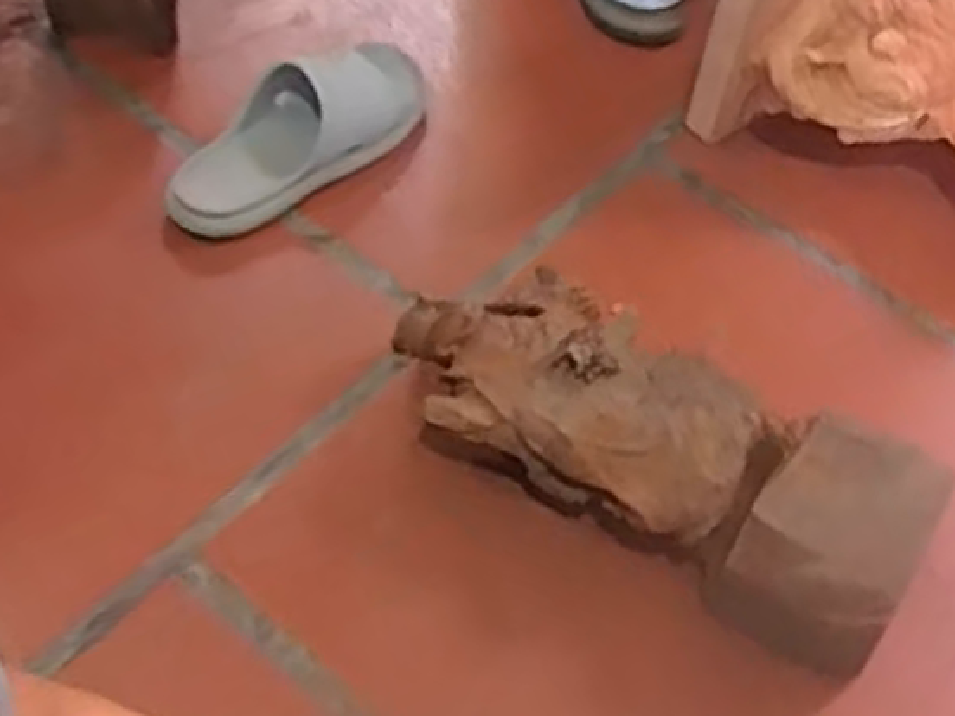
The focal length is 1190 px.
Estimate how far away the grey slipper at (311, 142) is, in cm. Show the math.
Edge pixels: (165, 206), (415, 62)
Real size parallel to the image plane ~ 23.8 cm
Size in the image = sqrt((415 - 165)**2 + (206 - 62)**2) = 289 px
Distance from the camera = focal length * real size / size in the image = 1190 * 23.8 / 289 = 98.0 cm
